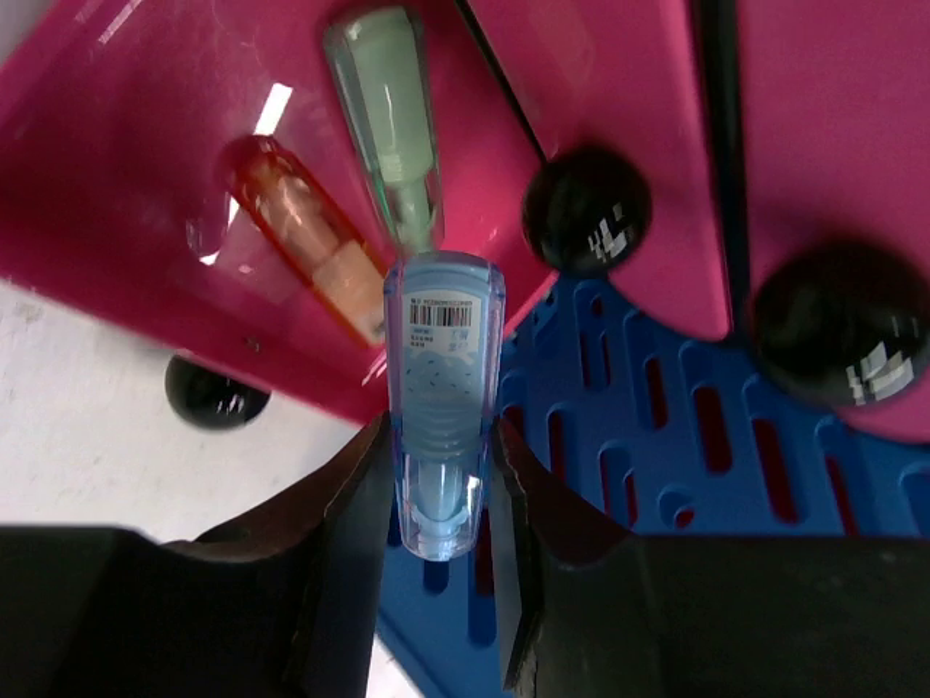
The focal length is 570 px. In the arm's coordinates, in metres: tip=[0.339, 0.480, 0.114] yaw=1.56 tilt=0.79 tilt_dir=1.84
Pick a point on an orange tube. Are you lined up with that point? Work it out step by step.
Orange tube: pixel (298, 233)
Spot straight below the gripper: (441, 420)
Offset right in the picture ~ 0.002 m
Offset up in the picture ~ 0.030 m
Picture right, in the arm's axes = (cos(yaw), sin(yaw)) = (cos(1.56), sin(1.56)) = (0.011, 1.000)
Picture up, in the arm's axes = (-sin(yaw), cos(yaw)) = (-1.000, 0.011)
Move = offset right * picture right + offset up * picture up = 0.002 * (0.011, 1.000) + 0.030 * (-1.000, 0.011) = (-0.030, 0.002) m
Goal = tip + move = (0.339, 0.480) + (-0.030, 0.002) = (0.309, 0.482) m
Distance to move = sqrt((-0.030)**2 + 0.002**2) = 0.030 m
Lined up (within 0.02 m)? 0.030 >= 0.02, so no
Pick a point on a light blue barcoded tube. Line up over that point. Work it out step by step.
Light blue barcoded tube: pixel (439, 393)
Spot straight below the gripper: (441, 420)
Offset right in the picture ~ -0.005 m
Offset up in the picture ~ 0.016 m
Picture right, in the arm's axes = (cos(yaw), sin(yaw)) = (cos(1.56), sin(1.56)) = (0.011, 1.000)
Picture up, in the arm's axes = (-sin(yaw), cos(yaw)) = (-1.000, 0.011)
Move = offset right * picture right + offset up * picture up = -0.005 * (0.011, 1.000) + 0.016 * (-1.000, 0.011) = (-0.016, -0.005) m
Goal = tip + move = (0.339, 0.480) + (-0.016, -0.005) = (0.323, 0.475) m
Distance to move = sqrt((-0.016)**2 + (-0.005)**2) = 0.017 m
Lined up before moving (within 0.02 m)? 0.017 < 0.02, so yes
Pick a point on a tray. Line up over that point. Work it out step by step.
Tray: pixel (116, 160)
Spot straight below the gripper: (441, 420)
Offset right in the picture ~ -0.035 m
Offset up in the picture ~ 0.056 m
Picture right, in the arm's axes = (cos(yaw), sin(yaw)) = (cos(1.56), sin(1.56)) = (0.011, 1.000)
Picture up, in the arm's axes = (-sin(yaw), cos(yaw)) = (-1.000, 0.011)
Move = offset right * picture right + offset up * picture up = -0.035 * (0.011, 1.000) + 0.056 * (-1.000, 0.011) = (-0.056, -0.034) m
Goal = tip + move = (0.339, 0.480) + (-0.056, -0.034) = (0.283, 0.446) m
Distance to move = sqrt((-0.056)**2 + (-0.034)**2) = 0.066 m
Lined up before moving (within 0.02 m)? 0.066 >= 0.02, so no
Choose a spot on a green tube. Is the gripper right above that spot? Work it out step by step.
Green tube: pixel (385, 117)
Spot straight below the gripper: (441, 420)
Offset right in the picture ~ 0.030 m (measured parallel to the ground, though from here the point appears left of the landing spot)
Offset up in the picture ~ 0.058 m
Picture right, in the arm's axes = (cos(yaw), sin(yaw)) = (cos(1.56), sin(1.56)) = (0.011, 1.000)
Picture up, in the arm's axes = (-sin(yaw), cos(yaw)) = (-1.000, 0.011)
Move = offset right * picture right + offset up * picture up = 0.030 * (0.011, 1.000) + 0.058 * (-1.000, 0.011) = (-0.058, 0.031) m
Goal = tip + move = (0.339, 0.480) + (-0.058, 0.031) = (0.281, 0.511) m
Distance to move = sqrt((-0.058)**2 + 0.031**2) = 0.066 m
Lined up (within 0.02 m)? 0.066 >= 0.02, so no
